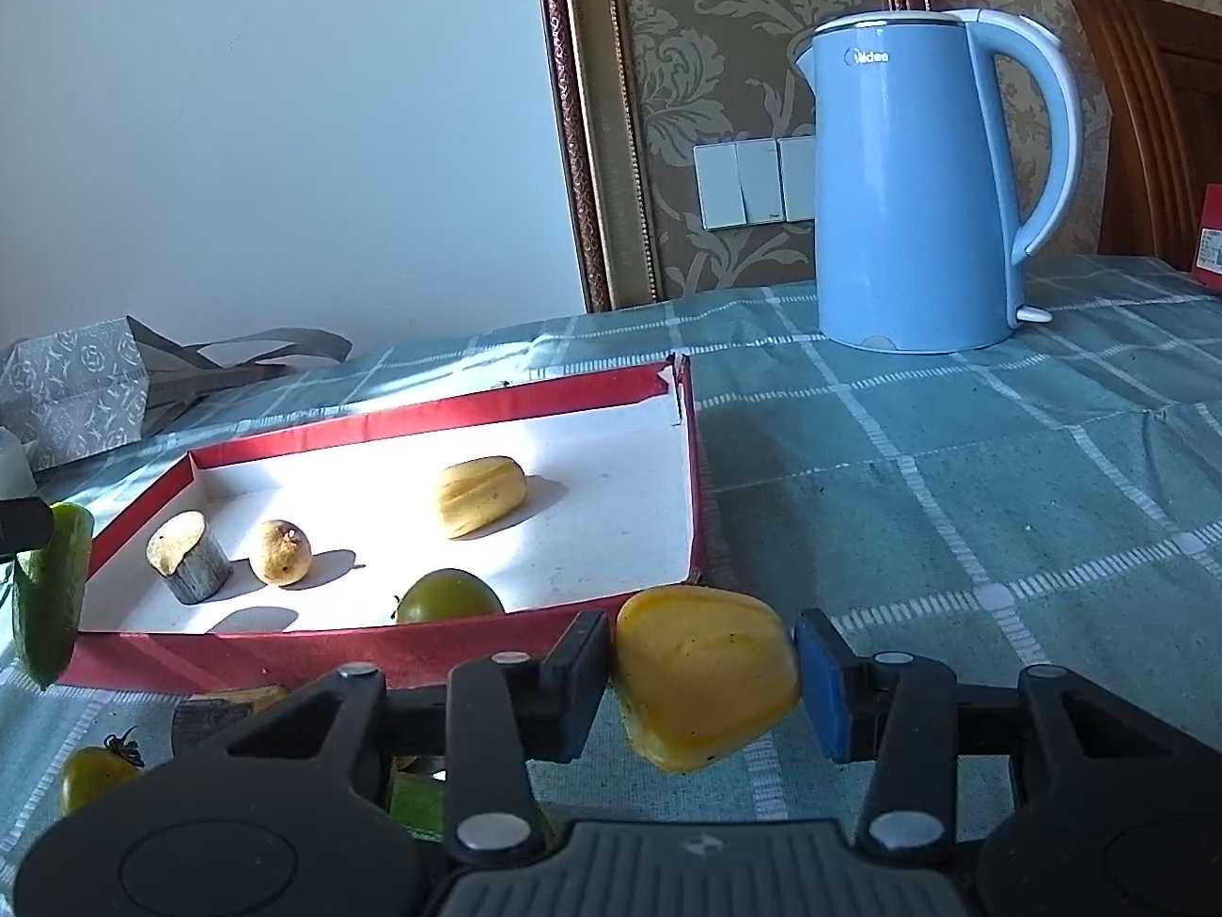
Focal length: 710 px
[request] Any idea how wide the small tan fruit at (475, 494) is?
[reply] about 28 mm
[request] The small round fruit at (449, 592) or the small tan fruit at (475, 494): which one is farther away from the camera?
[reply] the small tan fruit
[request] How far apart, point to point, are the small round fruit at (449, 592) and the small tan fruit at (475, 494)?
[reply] about 90 mm
